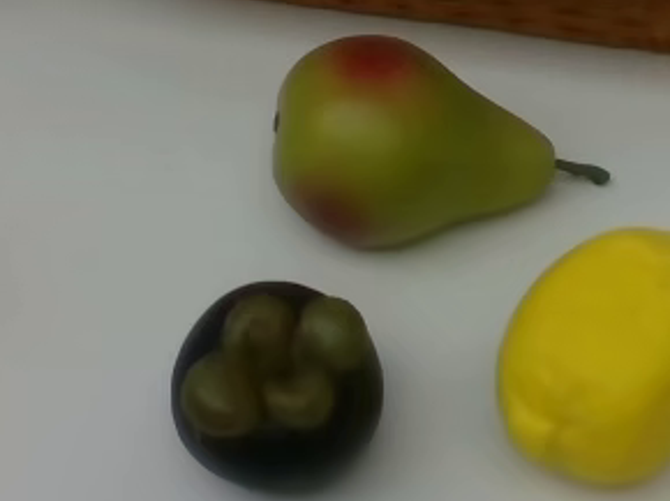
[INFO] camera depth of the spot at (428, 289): 472 mm.
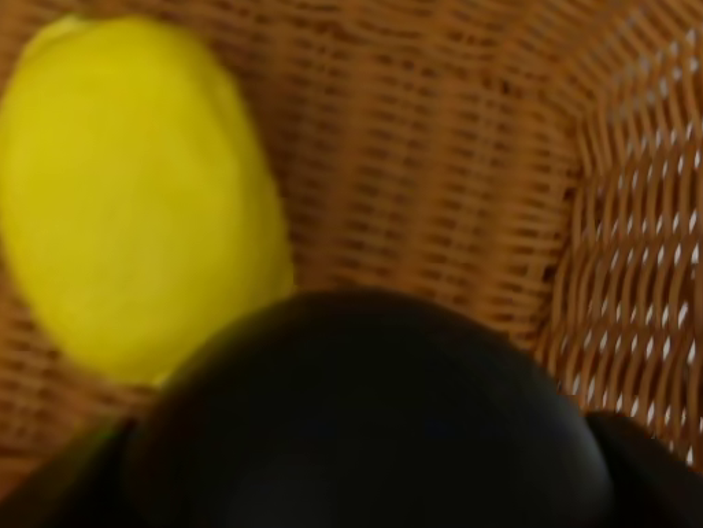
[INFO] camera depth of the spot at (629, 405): 215 mm.
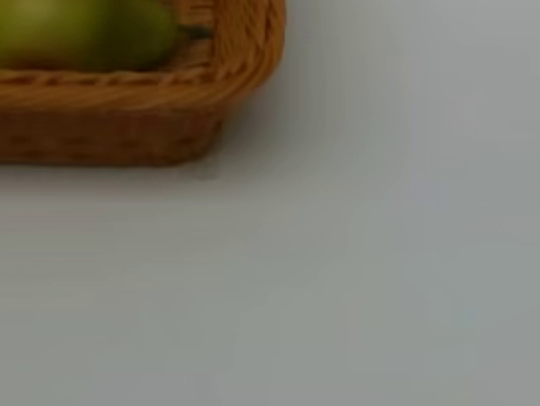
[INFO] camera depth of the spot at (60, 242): 517 mm.
